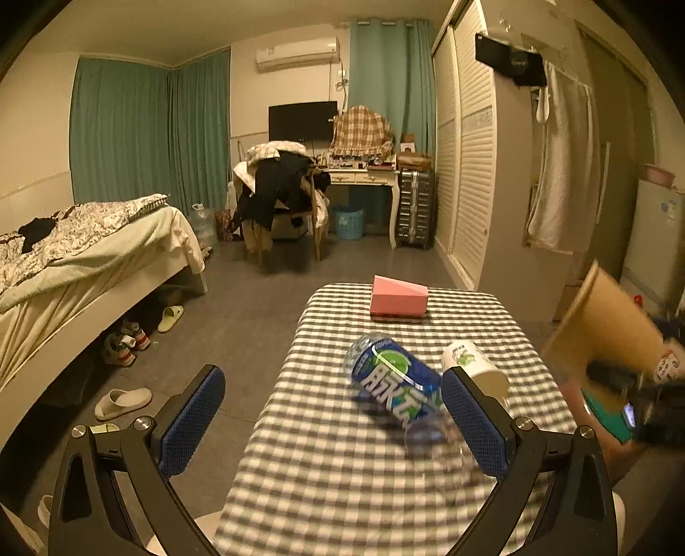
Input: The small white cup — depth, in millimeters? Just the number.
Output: 231
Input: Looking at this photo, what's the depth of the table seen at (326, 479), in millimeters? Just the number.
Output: 196
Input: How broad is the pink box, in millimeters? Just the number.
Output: 60
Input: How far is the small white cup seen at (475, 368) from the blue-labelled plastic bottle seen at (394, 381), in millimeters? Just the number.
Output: 87
